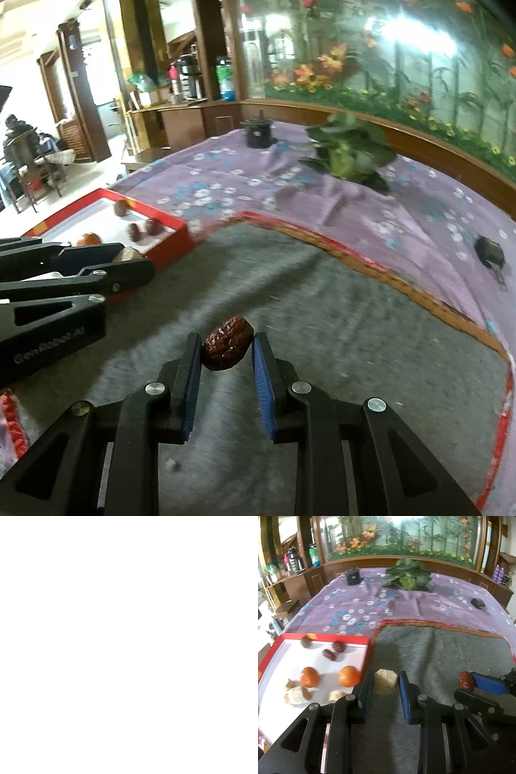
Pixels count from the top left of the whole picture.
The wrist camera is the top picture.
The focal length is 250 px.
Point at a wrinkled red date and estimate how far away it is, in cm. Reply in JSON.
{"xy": [227, 348], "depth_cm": 11.3}
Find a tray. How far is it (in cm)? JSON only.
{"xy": [172, 238], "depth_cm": 24.8}
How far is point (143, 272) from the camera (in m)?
0.15
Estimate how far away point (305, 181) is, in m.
0.37
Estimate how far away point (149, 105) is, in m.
1.56
